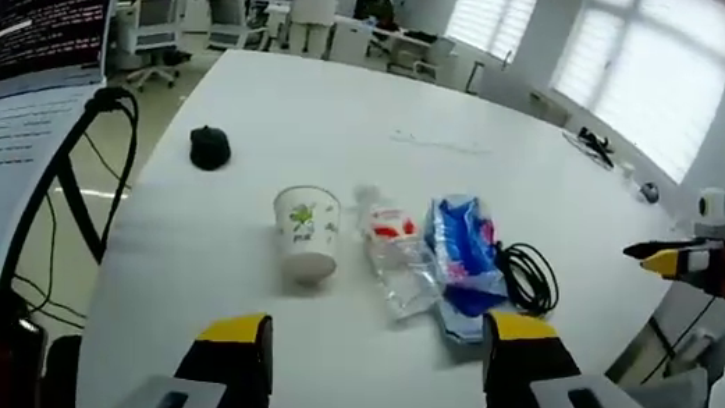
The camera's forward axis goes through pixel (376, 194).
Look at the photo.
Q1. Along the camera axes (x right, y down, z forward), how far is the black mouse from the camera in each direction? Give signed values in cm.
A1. (-23.6, -5.1, 36.7)

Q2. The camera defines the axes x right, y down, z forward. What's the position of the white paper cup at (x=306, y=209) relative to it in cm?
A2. (-6.8, 2.2, 28.0)

